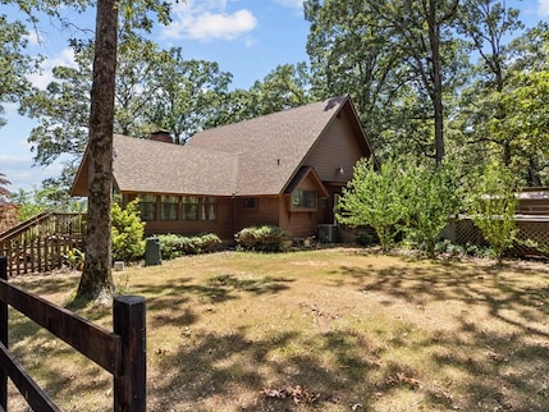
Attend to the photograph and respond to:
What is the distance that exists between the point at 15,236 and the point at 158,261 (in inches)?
161

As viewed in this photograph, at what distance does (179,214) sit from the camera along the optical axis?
1659 cm

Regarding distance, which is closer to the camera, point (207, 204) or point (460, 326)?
point (460, 326)

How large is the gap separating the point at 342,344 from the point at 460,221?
11714 mm

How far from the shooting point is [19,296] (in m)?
2.42

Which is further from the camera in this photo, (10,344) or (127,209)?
(127,209)

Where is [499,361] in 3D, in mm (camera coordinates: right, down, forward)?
(2710, 1868, 4556)

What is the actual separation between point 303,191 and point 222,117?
19.9 metres

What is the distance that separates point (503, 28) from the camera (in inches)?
916

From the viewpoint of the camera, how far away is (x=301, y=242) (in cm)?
1777

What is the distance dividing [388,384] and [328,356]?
87 cm

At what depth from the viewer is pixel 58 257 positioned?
1137cm

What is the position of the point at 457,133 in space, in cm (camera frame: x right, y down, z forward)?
(1250, -495, 2569)

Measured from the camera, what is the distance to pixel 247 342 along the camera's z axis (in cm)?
516

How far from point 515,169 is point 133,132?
86.2ft

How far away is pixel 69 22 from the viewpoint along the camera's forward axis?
9.71 m

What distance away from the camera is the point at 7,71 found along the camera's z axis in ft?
43.7

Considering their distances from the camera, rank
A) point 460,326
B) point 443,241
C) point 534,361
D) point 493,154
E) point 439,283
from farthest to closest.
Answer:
1. point 493,154
2. point 443,241
3. point 439,283
4. point 460,326
5. point 534,361

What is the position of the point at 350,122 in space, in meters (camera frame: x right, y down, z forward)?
(4.18, -4.65, 20.84)

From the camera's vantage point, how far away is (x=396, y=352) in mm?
4804

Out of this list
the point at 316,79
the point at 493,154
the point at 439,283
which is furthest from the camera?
the point at 316,79

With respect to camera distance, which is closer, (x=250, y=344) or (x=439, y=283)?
(x=250, y=344)

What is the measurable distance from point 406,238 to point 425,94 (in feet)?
50.1
